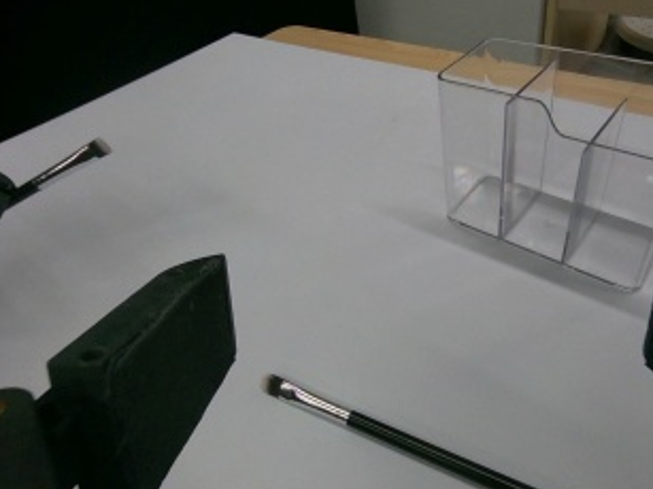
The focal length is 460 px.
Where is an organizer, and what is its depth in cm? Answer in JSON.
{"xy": [530, 100], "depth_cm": 21.8}
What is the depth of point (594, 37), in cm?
178.2
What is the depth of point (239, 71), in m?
0.547
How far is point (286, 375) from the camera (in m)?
0.241
